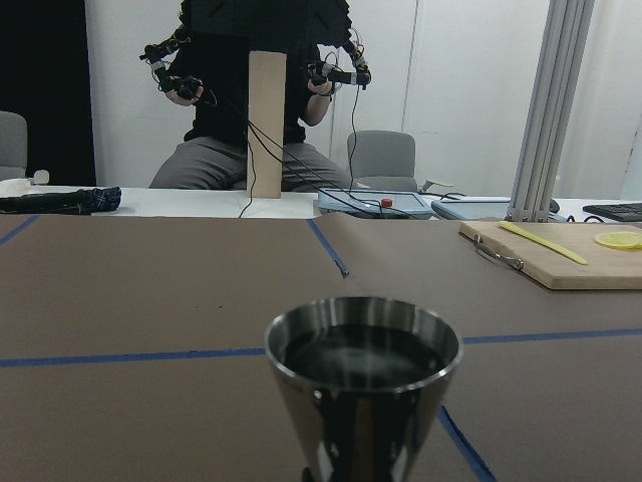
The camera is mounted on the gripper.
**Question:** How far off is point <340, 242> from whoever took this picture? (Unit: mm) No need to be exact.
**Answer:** around 665 millimetres

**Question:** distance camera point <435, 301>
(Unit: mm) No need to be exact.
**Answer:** around 490 millimetres

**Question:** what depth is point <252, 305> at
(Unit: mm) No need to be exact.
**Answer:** around 453 millimetres

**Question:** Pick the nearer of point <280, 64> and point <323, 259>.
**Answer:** point <323, 259>

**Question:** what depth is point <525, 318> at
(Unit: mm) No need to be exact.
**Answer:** around 465 millimetres

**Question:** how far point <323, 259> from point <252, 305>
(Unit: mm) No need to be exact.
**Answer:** around 160 millimetres

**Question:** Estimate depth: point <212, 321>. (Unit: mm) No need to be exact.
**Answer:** around 417 millimetres

